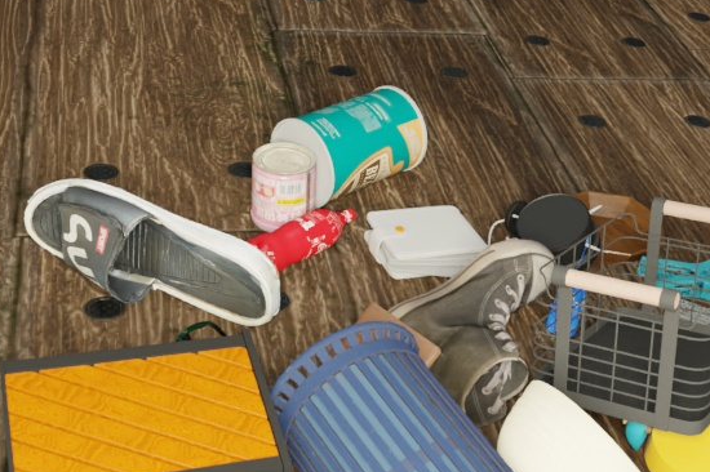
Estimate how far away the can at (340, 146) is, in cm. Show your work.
Edges: (272, 142), (402, 90)
Real span across the line of sight ≈ 15.5 cm
Apparent span = sqrt((402 - 272)^2 + (142 - 90)^2) = 140 px
Focal length ≈ 1180 px
Distance from the camera = focal length * real span / apparent span = 1180 * 15.5 / 140 = 130.6 cm
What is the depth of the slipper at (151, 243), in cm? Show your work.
Edges: (26, 206), (278, 312)
Real span across the line of sight ≈ 25.2 cm
Apparent span = sqrt((278 - 26)^2 + (312 - 206)^2) = 273 px
Distance from the camera = focal length * real span / apparent span = 1180 * 25.2 / 273 = 108.9 cm
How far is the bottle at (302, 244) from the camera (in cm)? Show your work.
Edges: (266, 255), (356, 211)
Real span across the line of sight ≈ 10.2 cm
Apparent span = sqrt((356 - 266)^2 + (255 - 211)^2) = 100 px
Distance from the camera = focal length * real span / apparent span = 1180 * 10.2 / 100 = 120.4 cm
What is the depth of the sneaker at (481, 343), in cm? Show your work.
Edges: (430, 368), (550, 284)
Real span across the line of sight ≈ 13.5 cm
Apparent span = sqrt((550 - 430)^2 + (368 - 284)^2) = 146 px
Distance from the camera = focal length * real span / apparent span = 1180 * 13.5 / 146 = 109.1 cm
